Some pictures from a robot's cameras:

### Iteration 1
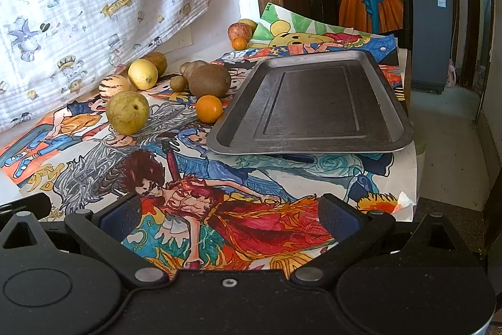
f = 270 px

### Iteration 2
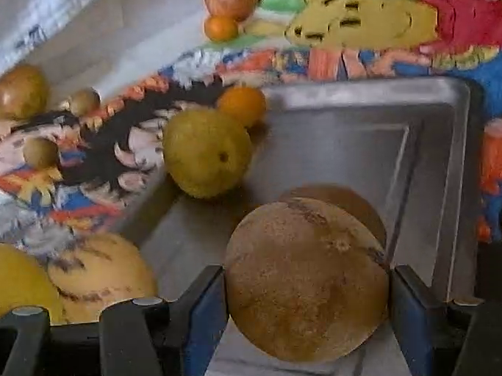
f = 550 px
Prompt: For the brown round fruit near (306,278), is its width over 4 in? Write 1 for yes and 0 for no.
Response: 0

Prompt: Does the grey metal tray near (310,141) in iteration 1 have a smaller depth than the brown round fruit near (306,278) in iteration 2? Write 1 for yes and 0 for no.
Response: 0

